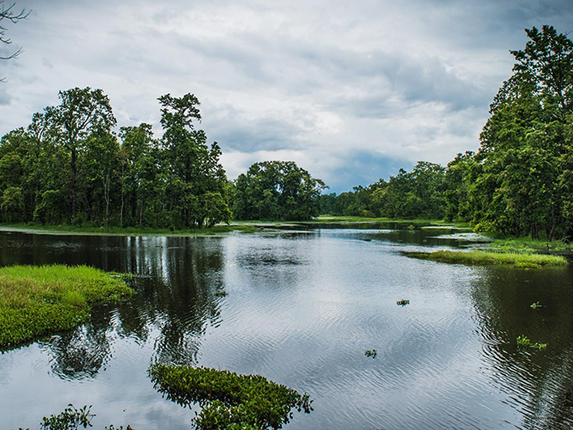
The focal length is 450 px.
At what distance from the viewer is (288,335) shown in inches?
589

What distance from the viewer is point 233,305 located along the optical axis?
19.0 m

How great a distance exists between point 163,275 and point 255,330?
12.5 metres

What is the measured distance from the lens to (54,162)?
224 feet

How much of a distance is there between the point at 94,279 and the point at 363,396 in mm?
15660

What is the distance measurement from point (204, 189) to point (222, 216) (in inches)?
205

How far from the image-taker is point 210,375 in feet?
34.0

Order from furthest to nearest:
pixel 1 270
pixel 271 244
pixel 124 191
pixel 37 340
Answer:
pixel 124 191
pixel 271 244
pixel 1 270
pixel 37 340

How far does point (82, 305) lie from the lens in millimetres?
16827

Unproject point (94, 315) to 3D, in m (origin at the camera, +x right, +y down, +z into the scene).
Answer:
(-7.25, 3.78, 16.08)

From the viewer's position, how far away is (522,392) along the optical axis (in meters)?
11.1

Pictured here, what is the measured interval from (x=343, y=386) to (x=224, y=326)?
592 cm

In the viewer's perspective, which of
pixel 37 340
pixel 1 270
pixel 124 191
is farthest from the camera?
pixel 124 191

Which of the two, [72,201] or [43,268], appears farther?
[72,201]

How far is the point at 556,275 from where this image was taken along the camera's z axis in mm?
28783

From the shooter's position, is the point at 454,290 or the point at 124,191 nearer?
the point at 454,290

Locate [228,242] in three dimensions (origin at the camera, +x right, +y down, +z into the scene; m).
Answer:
(-7.06, 3.25, 53.07)

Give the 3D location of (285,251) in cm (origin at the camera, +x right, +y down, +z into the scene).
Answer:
(-24, 359, 4407)

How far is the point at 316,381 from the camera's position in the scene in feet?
36.4

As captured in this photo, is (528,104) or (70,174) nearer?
(528,104)

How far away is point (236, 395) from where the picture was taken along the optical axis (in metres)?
9.52

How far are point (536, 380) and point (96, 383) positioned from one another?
10.8 meters

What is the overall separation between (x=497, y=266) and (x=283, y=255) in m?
16.5
